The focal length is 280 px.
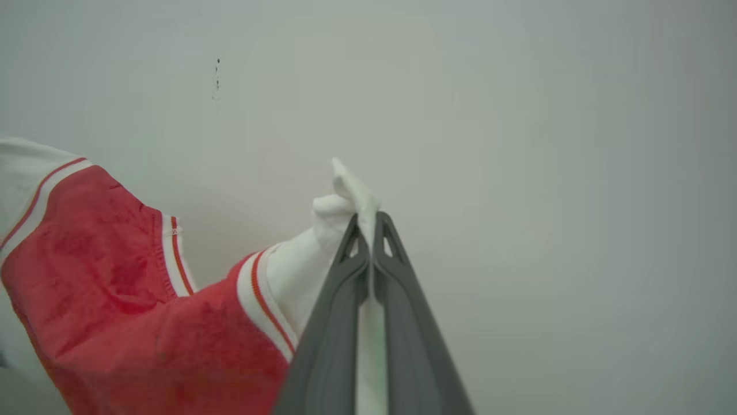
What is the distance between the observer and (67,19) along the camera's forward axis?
1.396 feet

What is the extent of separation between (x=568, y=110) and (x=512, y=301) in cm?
21.8

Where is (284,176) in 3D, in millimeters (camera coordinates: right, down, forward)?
(-104, -35, 352)

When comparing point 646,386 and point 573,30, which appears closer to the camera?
point 573,30

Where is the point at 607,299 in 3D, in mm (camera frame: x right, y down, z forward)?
(267, 106, 301)

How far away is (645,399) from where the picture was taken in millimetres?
309

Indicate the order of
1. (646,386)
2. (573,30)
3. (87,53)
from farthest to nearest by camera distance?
(87,53)
(646,386)
(573,30)

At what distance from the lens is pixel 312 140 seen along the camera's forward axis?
0.34 m

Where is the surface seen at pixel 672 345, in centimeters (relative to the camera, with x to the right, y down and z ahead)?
(34.5, 16.0, 29.4)

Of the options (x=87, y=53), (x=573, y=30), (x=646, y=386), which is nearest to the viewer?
(x=573, y=30)

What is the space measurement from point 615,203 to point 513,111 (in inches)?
5.67

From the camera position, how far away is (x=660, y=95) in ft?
0.86

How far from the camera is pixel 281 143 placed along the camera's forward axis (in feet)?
1.14

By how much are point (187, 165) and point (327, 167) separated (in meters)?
0.20

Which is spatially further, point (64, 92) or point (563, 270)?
point (64, 92)

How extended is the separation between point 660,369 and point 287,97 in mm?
545

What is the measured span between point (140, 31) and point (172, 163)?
211mm

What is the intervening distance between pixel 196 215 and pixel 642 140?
0.53 meters

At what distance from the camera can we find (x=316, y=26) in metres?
0.35

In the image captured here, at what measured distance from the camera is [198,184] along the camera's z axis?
1.235 ft

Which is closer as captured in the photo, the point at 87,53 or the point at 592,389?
the point at 592,389

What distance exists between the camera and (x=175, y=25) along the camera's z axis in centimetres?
38.9

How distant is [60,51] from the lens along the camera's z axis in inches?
16.05
